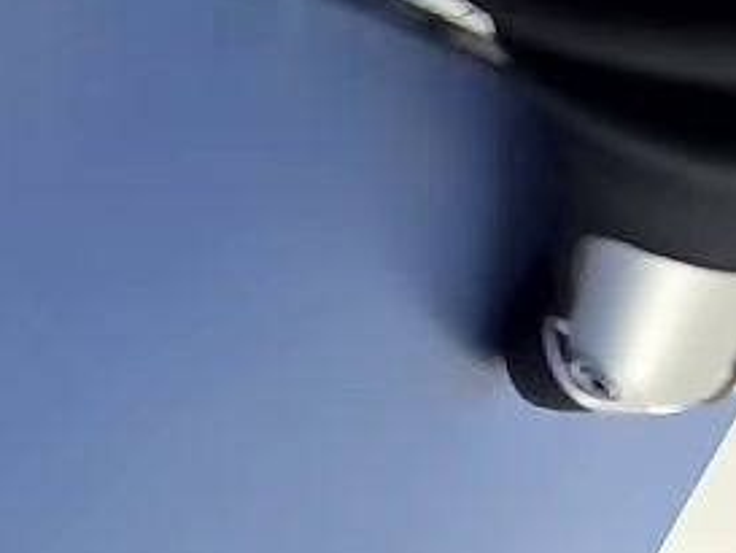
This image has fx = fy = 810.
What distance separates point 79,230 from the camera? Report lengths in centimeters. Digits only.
6.3
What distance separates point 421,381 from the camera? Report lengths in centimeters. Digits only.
9.6
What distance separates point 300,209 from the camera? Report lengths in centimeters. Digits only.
7.6
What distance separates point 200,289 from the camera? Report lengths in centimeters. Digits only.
7.3
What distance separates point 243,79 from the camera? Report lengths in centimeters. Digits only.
6.7
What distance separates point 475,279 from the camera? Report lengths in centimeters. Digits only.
9.5
